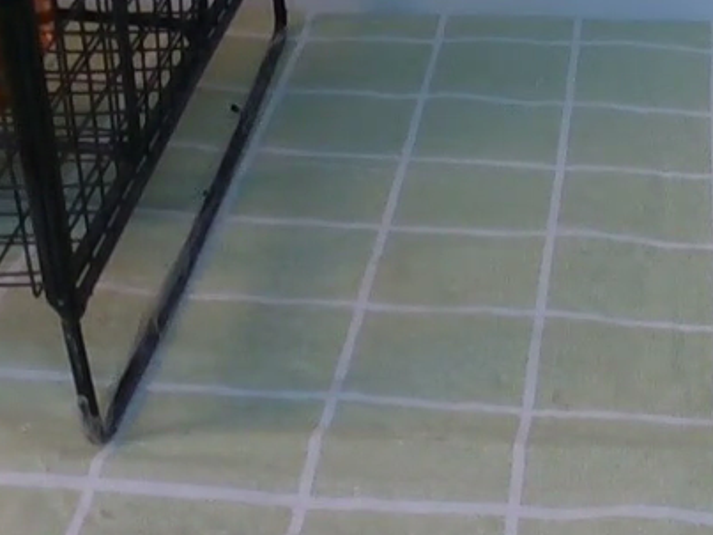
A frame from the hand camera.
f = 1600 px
Need depth of the surface at column 245, row 500 from the camera.
A) 17 cm B) 37 cm
B
Measured from the camera, is the surface at column 694, row 488 farther than the surface at column 207, row 84?
A) Yes B) No
B
I'm trying to tell which is farther from the camera, the surface at column 605, row 410 or the surface at column 567, row 217.
A) the surface at column 567, row 217 B) the surface at column 605, row 410
A
